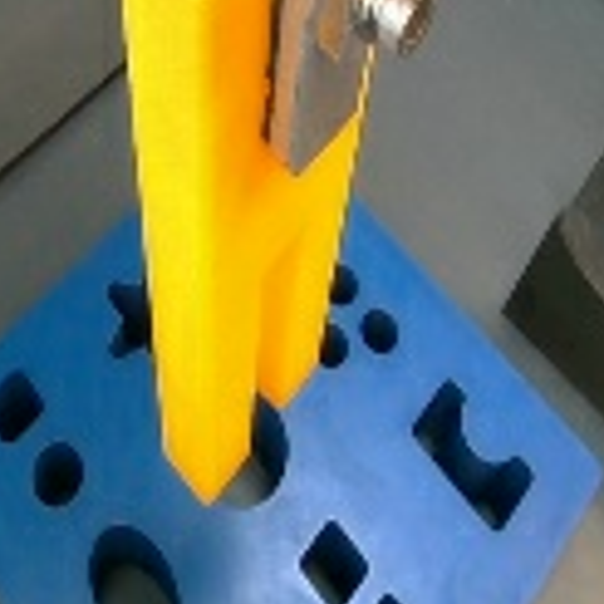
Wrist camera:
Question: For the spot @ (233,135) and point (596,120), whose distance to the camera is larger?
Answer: Point (596,120)

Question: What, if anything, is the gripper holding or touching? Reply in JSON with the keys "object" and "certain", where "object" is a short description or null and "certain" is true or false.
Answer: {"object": "a yellow piece with a pointed lower end", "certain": false}

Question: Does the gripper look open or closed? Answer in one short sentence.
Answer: The view doesn't make it clear, because the yellow piece fills the middle and the fingers can't be clearly seen closing on anything.

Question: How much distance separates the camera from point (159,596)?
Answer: 14.6 in

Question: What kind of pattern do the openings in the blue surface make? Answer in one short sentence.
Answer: The blue surface has a scattering of cut-out holes in different shapes, including round ones and a diamond-like one.

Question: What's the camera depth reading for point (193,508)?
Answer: 13.4 in

